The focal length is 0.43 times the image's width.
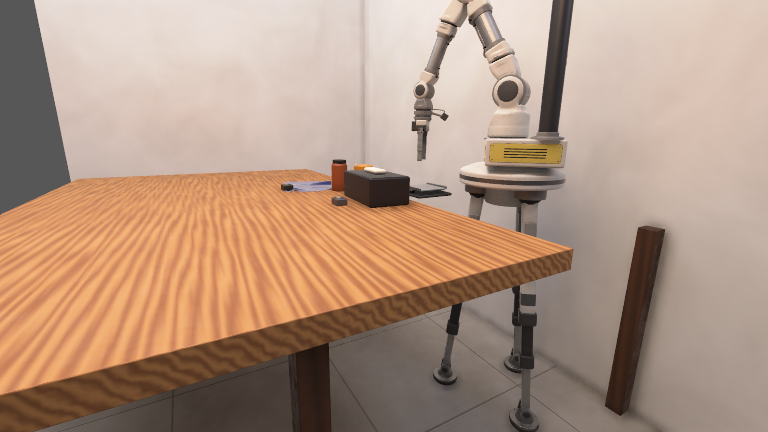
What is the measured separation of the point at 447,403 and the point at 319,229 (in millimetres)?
880

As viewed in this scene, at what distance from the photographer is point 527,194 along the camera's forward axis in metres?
1.062

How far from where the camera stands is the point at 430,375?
143.9cm

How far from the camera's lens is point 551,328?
1.511 meters

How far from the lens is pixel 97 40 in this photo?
1.930m

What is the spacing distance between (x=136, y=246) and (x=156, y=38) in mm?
1918

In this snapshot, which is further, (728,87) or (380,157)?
(380,157)

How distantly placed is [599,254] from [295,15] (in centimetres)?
237.5

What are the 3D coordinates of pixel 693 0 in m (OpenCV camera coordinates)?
(0.886, -0.617, 0.989)

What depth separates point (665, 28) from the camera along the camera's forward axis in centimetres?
105.1

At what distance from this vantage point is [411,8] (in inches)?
83.78

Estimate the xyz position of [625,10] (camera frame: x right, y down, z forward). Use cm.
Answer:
(79.6, -67.7, 113.8)

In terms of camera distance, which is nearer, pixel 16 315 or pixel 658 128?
pixel 16 315

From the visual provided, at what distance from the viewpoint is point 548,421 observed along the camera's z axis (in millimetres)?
1214

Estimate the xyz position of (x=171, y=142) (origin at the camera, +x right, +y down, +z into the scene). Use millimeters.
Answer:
(-1354, -468, 2200)

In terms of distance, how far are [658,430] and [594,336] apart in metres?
0.333

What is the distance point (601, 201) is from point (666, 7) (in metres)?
0.622

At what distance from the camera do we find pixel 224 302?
0.499 meters

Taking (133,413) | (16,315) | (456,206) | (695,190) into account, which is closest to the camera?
(16,315)

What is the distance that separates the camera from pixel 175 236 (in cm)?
81.1

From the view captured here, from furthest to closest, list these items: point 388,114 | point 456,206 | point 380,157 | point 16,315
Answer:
point 380,157, point 388,114, point 456,206, point 16,315

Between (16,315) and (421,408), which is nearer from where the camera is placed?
(16,315)

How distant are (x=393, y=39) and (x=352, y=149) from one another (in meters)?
0.875
